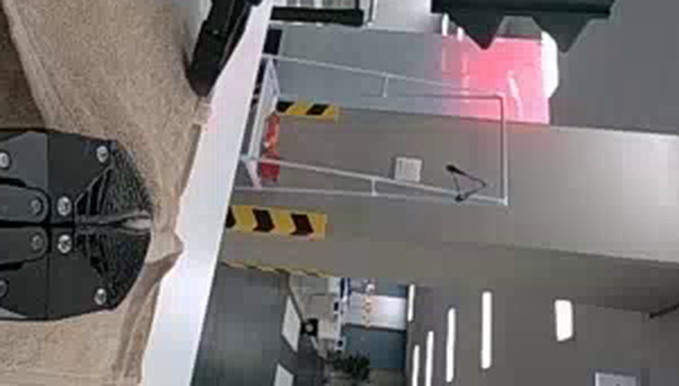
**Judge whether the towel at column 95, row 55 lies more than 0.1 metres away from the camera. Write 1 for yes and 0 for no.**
1

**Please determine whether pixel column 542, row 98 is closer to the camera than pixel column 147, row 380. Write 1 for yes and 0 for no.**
0

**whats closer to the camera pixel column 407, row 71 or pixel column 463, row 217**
pixel column 463, row 217

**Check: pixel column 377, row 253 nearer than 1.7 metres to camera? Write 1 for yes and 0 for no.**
0

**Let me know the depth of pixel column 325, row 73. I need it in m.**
2.69

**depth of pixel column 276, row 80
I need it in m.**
2.43

